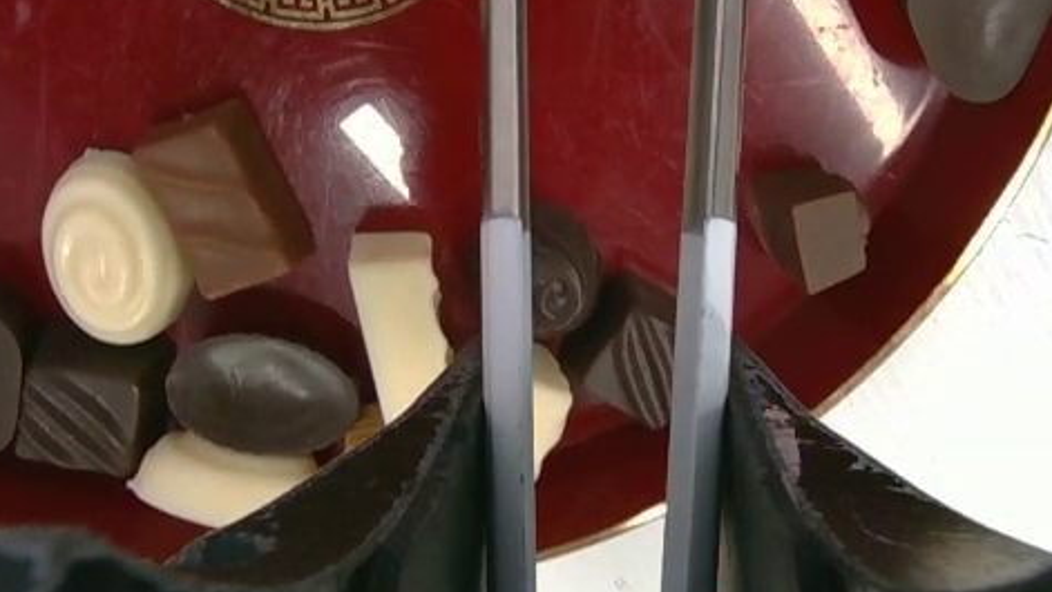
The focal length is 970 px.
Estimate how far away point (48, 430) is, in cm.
19.4
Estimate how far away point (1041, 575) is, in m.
0.038
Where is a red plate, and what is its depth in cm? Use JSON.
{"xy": [43, 12], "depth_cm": 18.2}
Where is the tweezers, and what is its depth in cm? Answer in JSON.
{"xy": [706, 240], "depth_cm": 11.1}
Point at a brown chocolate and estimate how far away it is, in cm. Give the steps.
Position in the image: (206, 161)
Edge pixels: (183, 119), (267, 279)
Span in pixels = sqrt((267 - 183)^2 + (279 - 119)^2) = 181 px
Actual span ≈ 3.4 cm
Distance from the camera = focal length * actual span / span in pixels = 970 * 3.4 / 181 = 18.2 cm
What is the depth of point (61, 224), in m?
0.183
